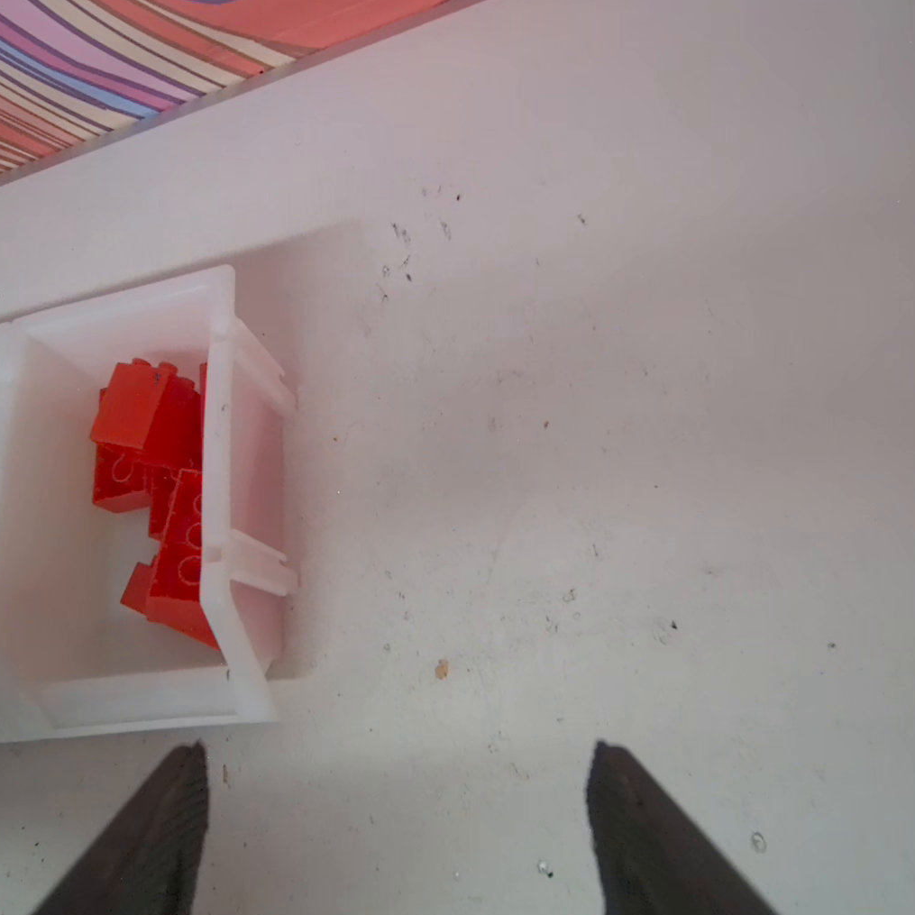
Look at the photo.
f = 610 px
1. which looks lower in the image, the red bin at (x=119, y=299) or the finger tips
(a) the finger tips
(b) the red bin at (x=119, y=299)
a
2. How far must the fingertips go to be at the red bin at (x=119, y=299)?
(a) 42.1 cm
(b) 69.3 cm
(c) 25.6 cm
c
